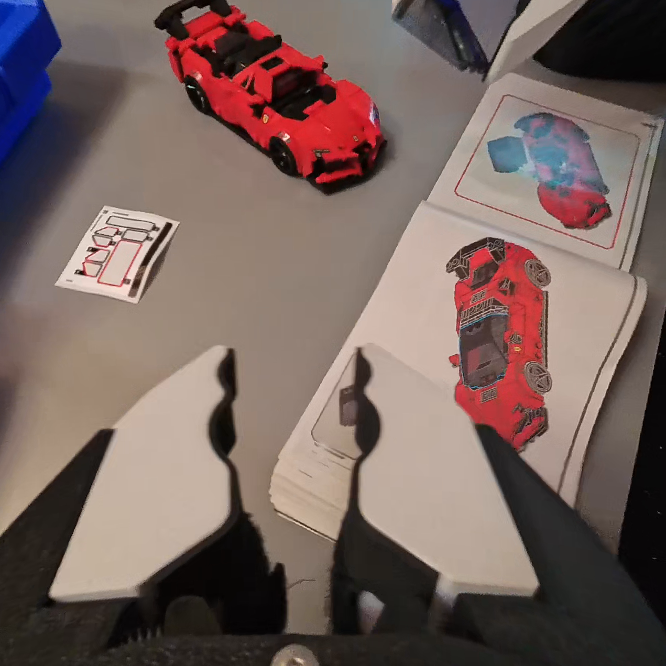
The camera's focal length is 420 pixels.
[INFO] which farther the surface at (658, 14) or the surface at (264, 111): surface at (658, 14)
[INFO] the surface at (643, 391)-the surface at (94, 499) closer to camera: surface at (94, 499)
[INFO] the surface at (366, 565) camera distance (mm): 70
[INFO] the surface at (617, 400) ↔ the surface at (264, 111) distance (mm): 269
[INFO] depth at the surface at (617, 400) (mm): 233
